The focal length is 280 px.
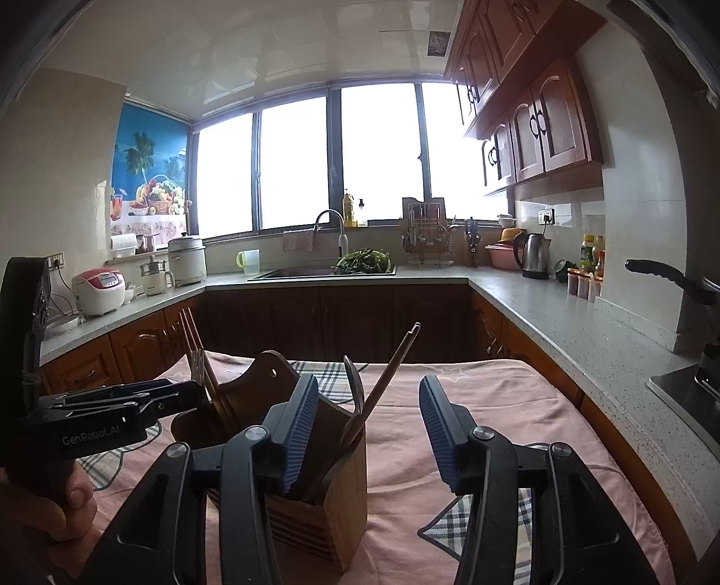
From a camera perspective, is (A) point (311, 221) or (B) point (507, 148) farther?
(A) point (311, 221)

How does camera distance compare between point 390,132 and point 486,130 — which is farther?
point 390,132

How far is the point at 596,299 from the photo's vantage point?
65.0 centimetres

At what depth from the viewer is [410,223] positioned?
155.5 cm

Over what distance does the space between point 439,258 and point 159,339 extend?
159.8 cm

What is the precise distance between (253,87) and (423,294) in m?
2.07

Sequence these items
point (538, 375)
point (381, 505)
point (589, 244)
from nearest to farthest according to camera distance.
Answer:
1. point (381, 505)
2. point (538, 375)
3. point (589, 244)

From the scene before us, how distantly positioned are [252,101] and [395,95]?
1212 millimetres

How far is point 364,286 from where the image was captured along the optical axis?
1304 millimetres

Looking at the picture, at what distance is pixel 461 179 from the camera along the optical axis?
1.80 metres

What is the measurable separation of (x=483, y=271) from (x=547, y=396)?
1157 millimetres

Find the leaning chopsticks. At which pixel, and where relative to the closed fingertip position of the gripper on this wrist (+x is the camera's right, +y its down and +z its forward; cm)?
(389, 374), offset (1.3, 0.2, 3.2)

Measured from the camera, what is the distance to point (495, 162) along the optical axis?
131.0 cm

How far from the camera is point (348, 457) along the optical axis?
15.6 cm

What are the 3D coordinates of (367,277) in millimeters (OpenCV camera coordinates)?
(8, -148, 1302)

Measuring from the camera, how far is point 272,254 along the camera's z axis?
6.213 ft

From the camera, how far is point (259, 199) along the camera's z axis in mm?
2007

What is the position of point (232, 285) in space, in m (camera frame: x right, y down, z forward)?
(-0.729, -0.125, 1.390)
